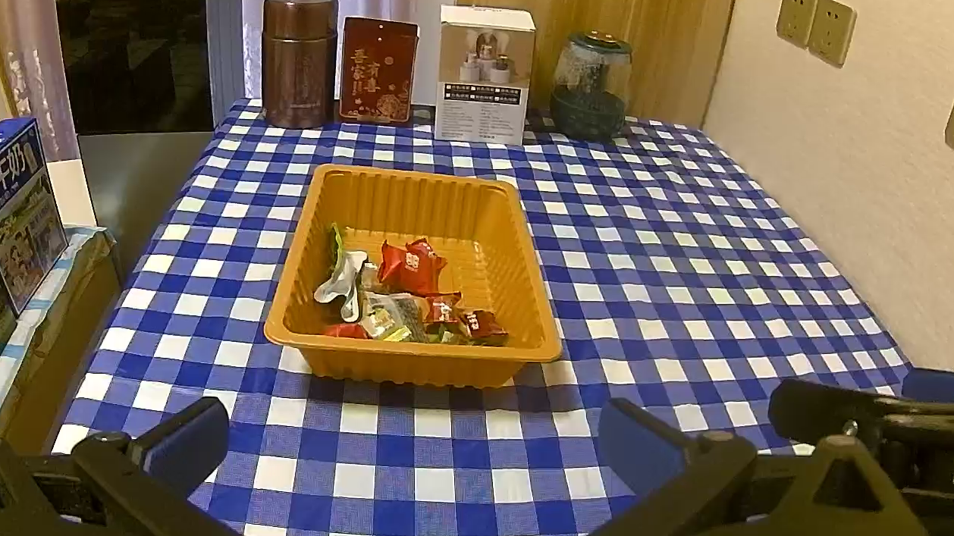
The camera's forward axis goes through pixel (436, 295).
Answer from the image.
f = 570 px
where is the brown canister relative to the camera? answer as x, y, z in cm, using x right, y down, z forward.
[-16.7, -29.8, 77.7]

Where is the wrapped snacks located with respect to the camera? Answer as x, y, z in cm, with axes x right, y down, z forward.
[-0.1, 3.0, 52.1]

